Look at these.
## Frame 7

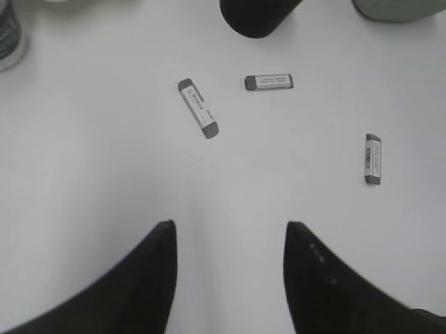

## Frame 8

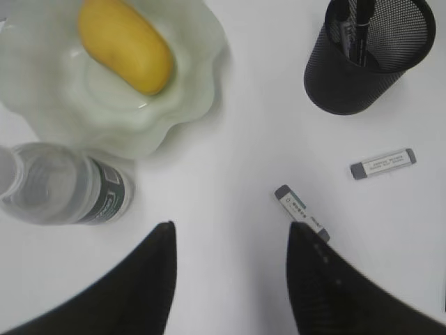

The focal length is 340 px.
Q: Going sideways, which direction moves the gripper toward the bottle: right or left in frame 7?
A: right
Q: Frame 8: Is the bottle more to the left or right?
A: left
